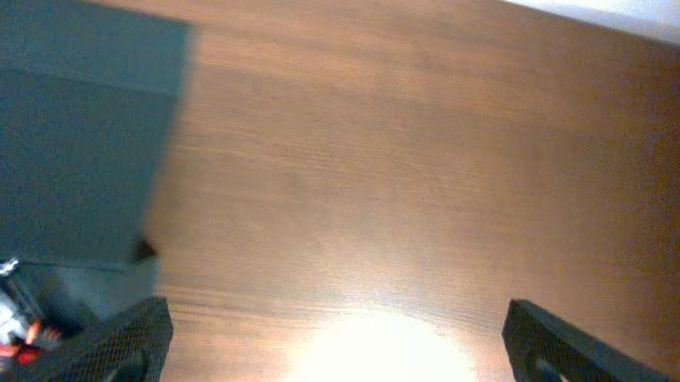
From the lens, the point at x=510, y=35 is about 430 mm away.
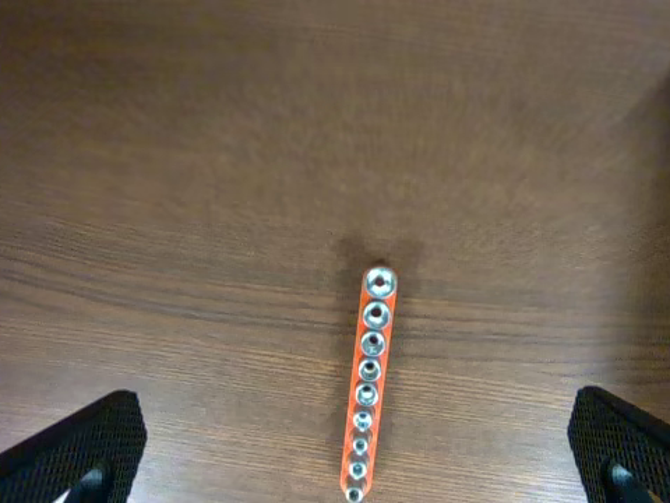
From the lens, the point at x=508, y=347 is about 237 mm away.
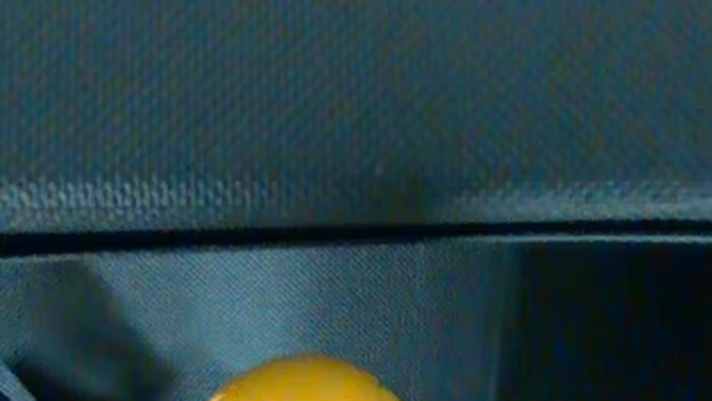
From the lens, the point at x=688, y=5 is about 63 mm away.
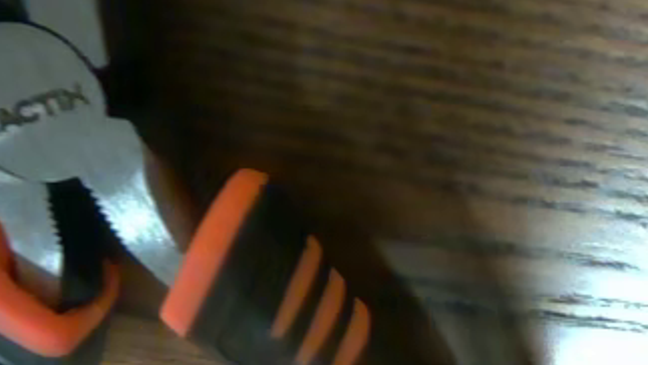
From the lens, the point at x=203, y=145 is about 82 mm away.
